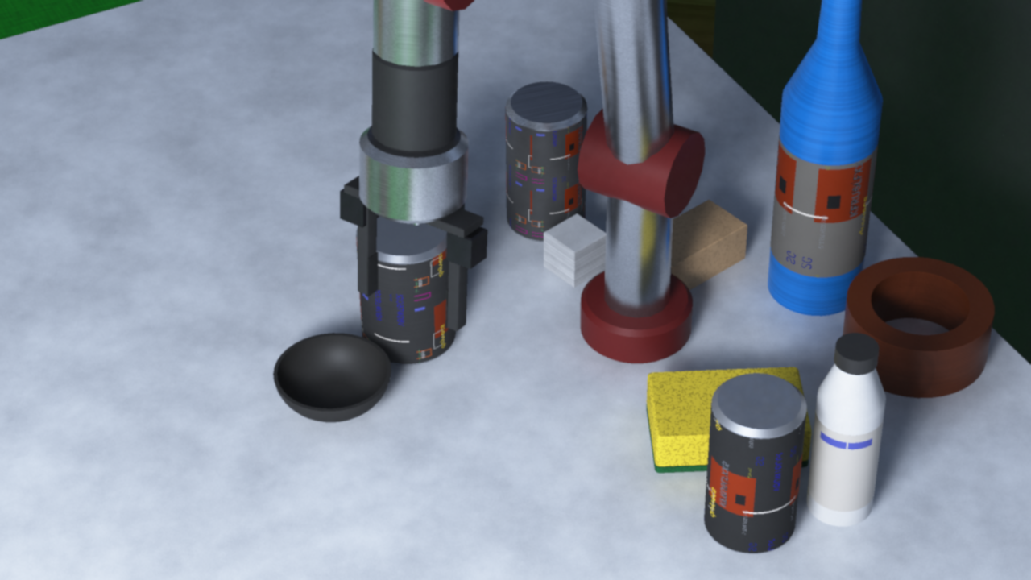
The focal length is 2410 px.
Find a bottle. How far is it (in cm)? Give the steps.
Position in the image: (847, 434)
Edge pixels: (814, 425), (881, 433)
Span in the image = sqrt((881 - 814)^2 + (433 - 425)^2) = 67 px
True span: about 4.7 cm
Distance from the camera = focal length * true span / span in the image = 2410 * 4.7 / 67 = 169.1 cm
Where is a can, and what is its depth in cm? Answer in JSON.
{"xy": [408, 294], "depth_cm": 183.3}
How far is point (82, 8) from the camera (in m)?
3.90
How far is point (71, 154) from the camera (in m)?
2.10
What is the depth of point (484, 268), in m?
1.98
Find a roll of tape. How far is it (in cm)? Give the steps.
Position in the image: (929, 301)
Edge pixels: (844, 319), (989, 335)
Span in the image = sqrt((989 - 844)^2 + (335 - 319)^2) = 146 px
True span: about 11.1 cm
Distance from the camera = focal length * true span / span in the image = 2410 * 11.1 / 146 = 183.2 cm
